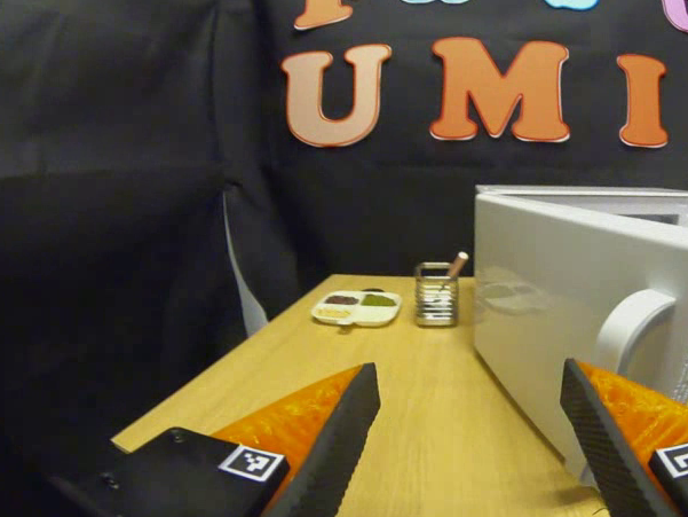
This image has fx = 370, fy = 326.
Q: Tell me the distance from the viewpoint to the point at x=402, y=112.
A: I'd say 876 mm.
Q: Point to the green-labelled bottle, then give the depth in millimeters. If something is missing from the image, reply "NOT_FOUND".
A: NOT_FOUND
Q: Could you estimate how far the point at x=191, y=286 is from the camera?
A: Estimated at 992 mm.
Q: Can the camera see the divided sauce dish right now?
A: Yes.
